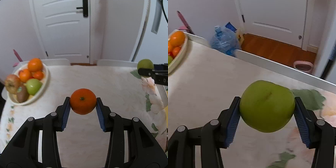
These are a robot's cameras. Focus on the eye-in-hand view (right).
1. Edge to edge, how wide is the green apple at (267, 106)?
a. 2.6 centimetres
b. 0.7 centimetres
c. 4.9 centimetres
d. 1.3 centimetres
c.
